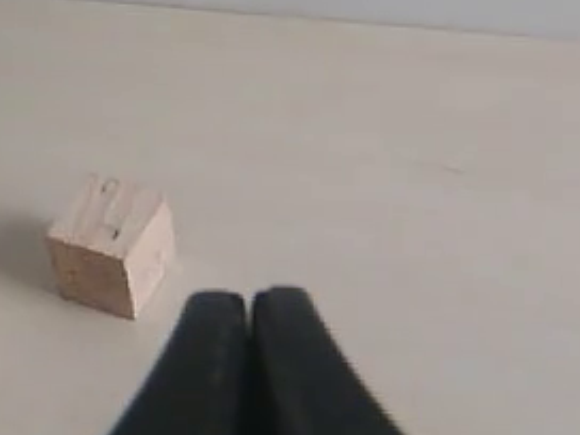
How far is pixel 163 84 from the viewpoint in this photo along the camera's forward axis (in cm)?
70.5

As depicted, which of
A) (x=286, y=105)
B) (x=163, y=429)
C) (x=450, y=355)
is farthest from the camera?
(x=286, y=105)

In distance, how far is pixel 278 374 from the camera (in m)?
0.097

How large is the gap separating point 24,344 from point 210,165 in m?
0.160

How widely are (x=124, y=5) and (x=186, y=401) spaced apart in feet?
2.326

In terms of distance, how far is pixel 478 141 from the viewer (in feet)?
2.147

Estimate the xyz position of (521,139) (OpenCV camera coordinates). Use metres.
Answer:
(0.142, -0.048, 0.655)

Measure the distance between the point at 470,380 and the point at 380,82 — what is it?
234 mm

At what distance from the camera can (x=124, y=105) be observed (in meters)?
0.690

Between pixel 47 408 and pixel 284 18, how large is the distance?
343 mm

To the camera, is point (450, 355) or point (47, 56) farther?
point (47, 56)

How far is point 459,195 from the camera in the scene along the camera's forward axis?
62.4 centimetres

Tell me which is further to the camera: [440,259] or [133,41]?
[133,41]

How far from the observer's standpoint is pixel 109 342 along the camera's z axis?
1.841 feet

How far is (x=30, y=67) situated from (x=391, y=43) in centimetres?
25.3

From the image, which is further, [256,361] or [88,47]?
[88,47]

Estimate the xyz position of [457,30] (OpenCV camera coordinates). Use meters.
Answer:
(0.118, -0.130, 0.733)

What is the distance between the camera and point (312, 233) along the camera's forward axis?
60.7 centimetres

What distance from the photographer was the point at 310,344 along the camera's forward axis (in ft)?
0.339

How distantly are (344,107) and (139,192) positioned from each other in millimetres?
175

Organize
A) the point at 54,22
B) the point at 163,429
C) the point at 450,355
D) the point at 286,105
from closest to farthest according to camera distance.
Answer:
the point at 163,429, the point at 450,355, the point at 286,105, the point at 54,22

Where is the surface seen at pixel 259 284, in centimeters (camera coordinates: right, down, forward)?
(-1.7, 3.6, 58.3)

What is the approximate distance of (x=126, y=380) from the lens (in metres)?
0.544
